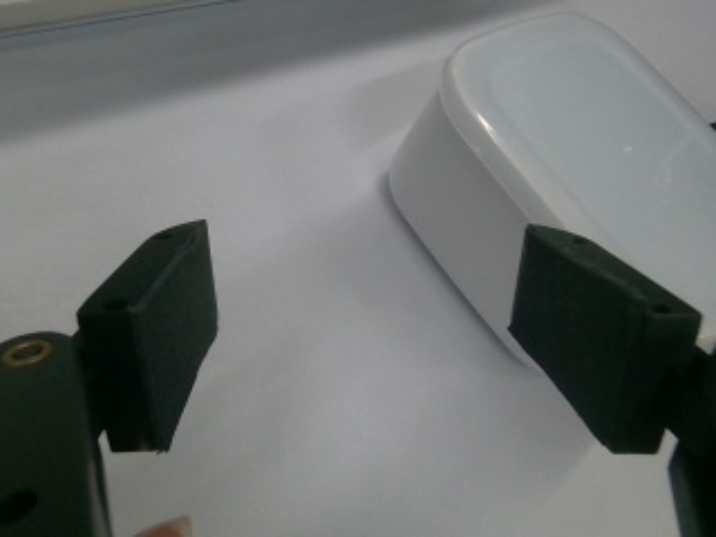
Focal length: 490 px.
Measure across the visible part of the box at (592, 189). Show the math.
Real size ~ 12.2 cm
Opposite edges: (474, 308), (682, 101)
Size in the image = sqrt((682 - 474)**2 + (308 - 101)**2) = 293 px
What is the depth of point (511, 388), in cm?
18.4
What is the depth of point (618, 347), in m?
0.077
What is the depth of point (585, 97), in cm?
17.8
